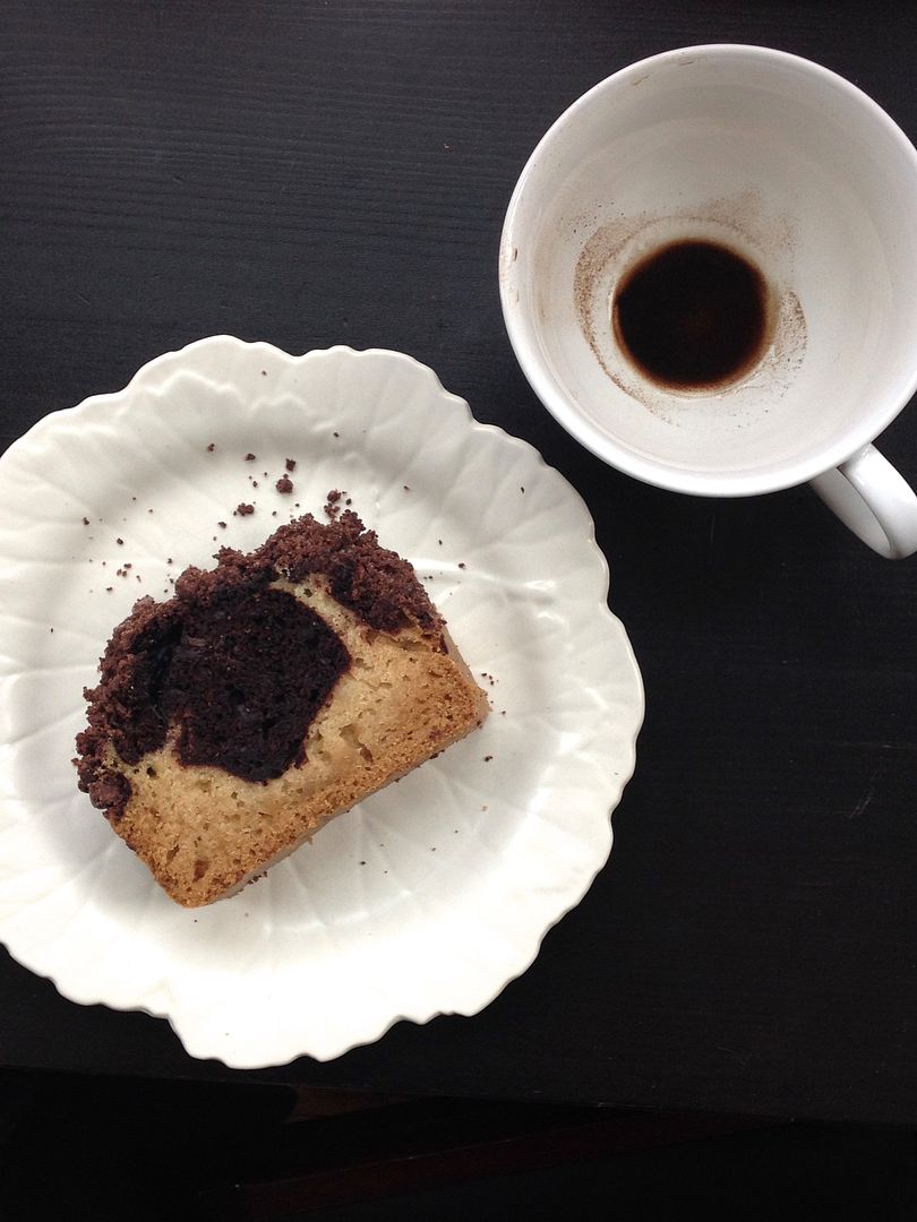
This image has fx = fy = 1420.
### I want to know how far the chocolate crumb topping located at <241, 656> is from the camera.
about 348 mm

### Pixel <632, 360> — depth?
about 347 mm

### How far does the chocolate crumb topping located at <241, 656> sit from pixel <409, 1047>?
about 112 mm

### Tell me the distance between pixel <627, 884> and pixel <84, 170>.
about 232 mm

